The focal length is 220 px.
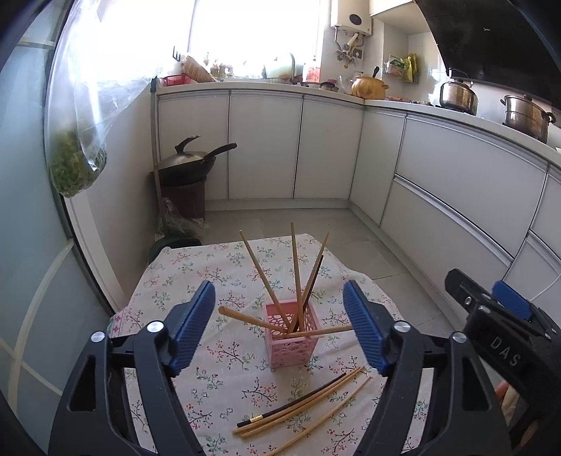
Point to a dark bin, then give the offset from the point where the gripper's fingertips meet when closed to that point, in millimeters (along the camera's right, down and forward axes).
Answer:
[183,200], offset (-457, -169, 808)

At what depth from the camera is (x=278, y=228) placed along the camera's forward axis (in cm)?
121.2

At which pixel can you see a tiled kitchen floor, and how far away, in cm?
(350, 231), 123.8 cm

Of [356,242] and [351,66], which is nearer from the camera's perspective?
[356,242]

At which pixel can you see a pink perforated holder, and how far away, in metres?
[293,342], 0.263 metres

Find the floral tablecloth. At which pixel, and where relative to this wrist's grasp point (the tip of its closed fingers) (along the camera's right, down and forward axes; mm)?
(224, 378), offset (-91, 207, 151)

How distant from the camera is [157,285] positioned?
1.409ft

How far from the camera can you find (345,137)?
1.200 m

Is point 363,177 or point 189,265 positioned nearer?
point 189,265

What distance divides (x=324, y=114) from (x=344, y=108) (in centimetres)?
13.7

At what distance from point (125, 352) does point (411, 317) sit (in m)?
0.919

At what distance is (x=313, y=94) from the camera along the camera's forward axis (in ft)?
3.381

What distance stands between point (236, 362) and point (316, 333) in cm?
16.3

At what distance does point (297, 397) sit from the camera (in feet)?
0.867

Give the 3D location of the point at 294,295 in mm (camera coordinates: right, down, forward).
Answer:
(29, 142, 447)

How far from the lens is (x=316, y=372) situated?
303mm

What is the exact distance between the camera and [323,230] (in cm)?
122.4

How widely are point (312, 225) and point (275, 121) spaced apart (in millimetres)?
634

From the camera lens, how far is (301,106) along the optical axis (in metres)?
1.058

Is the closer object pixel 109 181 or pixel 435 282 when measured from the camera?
pixel 109 181

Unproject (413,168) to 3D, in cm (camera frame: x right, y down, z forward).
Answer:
(60.7, -28.0, 82.6)
